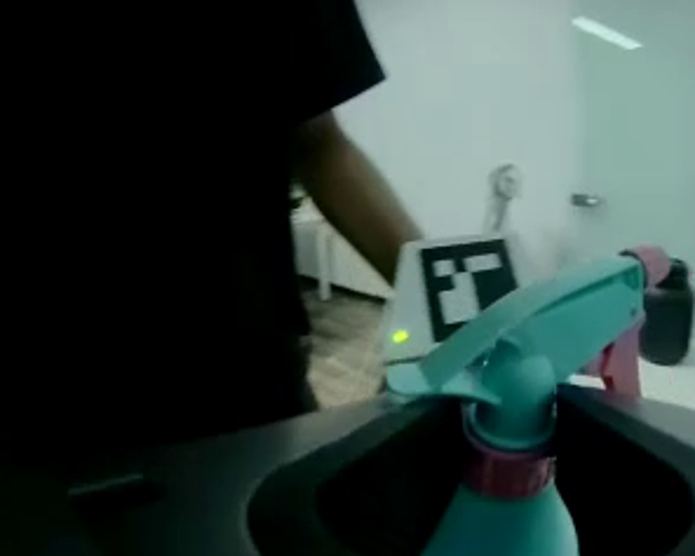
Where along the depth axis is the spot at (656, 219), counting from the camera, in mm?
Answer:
1313 mm
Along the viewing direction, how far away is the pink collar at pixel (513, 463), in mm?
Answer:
93 mm
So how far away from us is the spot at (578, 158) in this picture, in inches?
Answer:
61.6 in
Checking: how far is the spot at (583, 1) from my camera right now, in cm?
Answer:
125.1 cm
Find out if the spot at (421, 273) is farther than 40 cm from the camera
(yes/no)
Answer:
No
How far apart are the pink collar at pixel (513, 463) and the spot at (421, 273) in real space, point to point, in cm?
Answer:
10.8 cm
